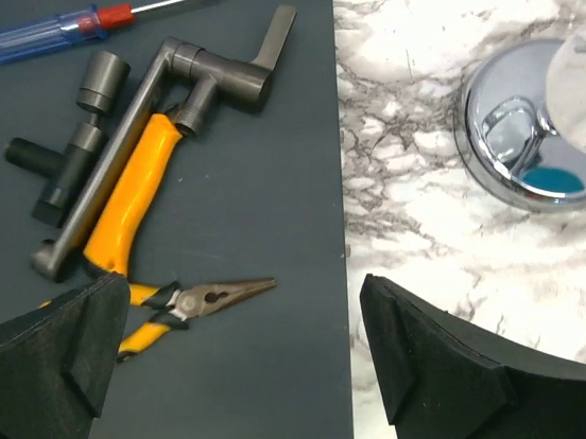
Q1. Need the left-right offset of the yellow handle near (108, 246) wrt the fingertips.
a) right 0.10 m
b) left 0.10 m
A1. b

Q2. How far should the hand move laterally to line up with the screwdriver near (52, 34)?
a) right 0.15 m
b) left 0.15 m
A2. b

Q3. After going 0.5 m forward, am I still short of the screwdriver?
a) Yes
b) No
A3. b

Q4. Find the depth of the yellow handle near (108, 246).
a) 0.17 m
b) 0.28 m
A4. b

